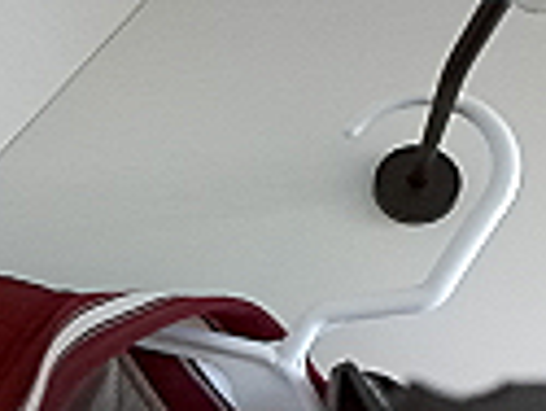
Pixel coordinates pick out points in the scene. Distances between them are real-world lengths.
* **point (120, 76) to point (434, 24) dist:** 24.7 cm.
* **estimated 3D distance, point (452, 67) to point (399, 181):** 10.1 cm.
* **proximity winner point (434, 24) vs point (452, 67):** Point (452, 67).
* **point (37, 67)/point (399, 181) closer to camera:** Point (399, 181).
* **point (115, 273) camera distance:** 25.5 cm.
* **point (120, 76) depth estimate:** 31.7 cm.
